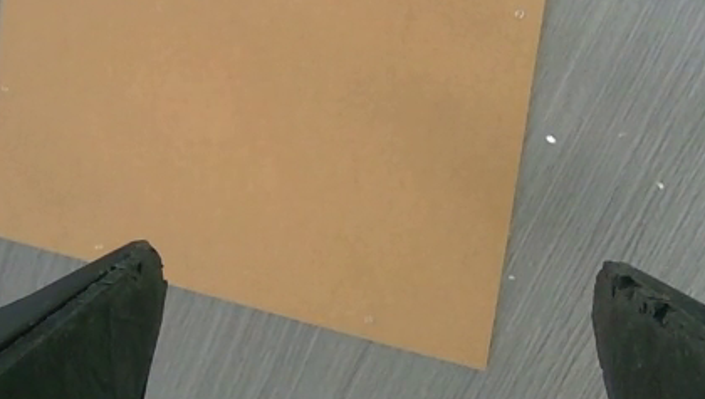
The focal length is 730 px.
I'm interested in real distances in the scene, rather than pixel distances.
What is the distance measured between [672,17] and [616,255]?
0.128m

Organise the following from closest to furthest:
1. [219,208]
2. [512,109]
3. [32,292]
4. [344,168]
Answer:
[512,109] → [344,168] → [219,208] → [32,292]

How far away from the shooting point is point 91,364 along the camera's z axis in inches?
4.60

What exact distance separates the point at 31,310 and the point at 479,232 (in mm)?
327

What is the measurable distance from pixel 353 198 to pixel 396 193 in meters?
0.029

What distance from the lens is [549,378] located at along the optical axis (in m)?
0.405

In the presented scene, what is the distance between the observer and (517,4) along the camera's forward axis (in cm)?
39.3

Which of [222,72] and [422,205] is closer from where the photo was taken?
[422,205]

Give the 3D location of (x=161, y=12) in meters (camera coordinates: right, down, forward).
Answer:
(-0.128, -0.126, 0.493)

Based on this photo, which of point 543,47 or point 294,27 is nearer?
point 543,47

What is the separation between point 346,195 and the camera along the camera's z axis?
445mm

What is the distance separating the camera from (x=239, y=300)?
48.5cm

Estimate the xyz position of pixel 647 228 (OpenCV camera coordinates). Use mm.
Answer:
(157, 16, 376)

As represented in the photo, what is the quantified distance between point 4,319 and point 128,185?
425 millimetres

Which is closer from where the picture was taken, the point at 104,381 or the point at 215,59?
the point at 104,381

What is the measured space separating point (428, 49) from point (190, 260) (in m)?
0.216

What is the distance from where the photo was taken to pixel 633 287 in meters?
0.122

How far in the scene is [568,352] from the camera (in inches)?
15.72

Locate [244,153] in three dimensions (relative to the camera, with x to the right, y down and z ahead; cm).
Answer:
(-6.9, -3.0, 47.3)

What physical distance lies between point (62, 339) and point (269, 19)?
0.377 metres

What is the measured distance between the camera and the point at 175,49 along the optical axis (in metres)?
0.490

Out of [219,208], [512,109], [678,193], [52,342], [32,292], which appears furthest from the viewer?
[32,292]

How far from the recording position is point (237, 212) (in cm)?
48.0
